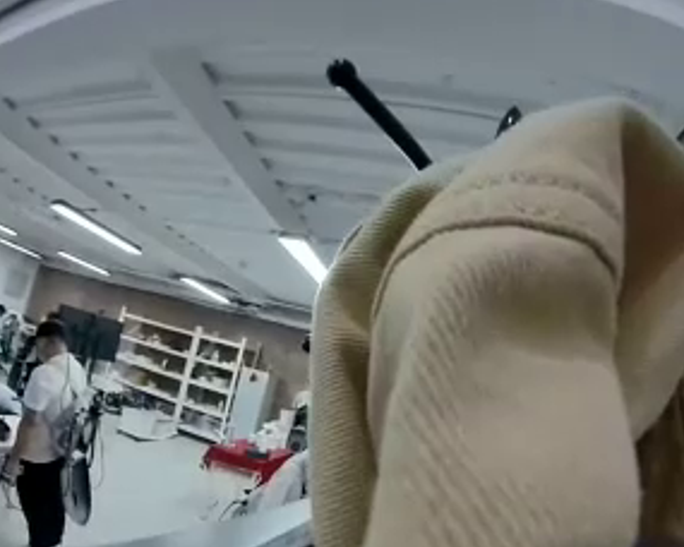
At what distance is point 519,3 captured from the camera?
0.68m

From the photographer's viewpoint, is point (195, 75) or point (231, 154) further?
point (231, 154)

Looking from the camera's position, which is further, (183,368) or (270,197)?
(183,368)

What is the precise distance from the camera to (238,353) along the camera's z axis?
493.2cm

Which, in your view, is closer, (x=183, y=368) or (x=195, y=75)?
(x=195, y=75)

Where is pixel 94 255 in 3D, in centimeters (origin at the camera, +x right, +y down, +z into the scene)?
(-350.0, -29.9, 486.3)

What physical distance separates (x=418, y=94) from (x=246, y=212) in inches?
83.22

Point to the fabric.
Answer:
[493, 389]

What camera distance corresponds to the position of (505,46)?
808 millimetres

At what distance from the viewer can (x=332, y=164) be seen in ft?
7.00

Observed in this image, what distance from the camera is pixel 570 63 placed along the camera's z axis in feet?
2.51

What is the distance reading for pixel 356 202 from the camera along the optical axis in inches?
98.82

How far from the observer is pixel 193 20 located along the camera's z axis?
3.420 ft

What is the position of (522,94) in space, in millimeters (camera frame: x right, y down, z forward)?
(665, -714, 1227)

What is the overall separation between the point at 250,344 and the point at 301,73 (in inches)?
154.34

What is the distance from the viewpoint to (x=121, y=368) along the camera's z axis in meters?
5.53

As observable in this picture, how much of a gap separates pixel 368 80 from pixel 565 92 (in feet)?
2.57

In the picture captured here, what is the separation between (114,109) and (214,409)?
4063mm
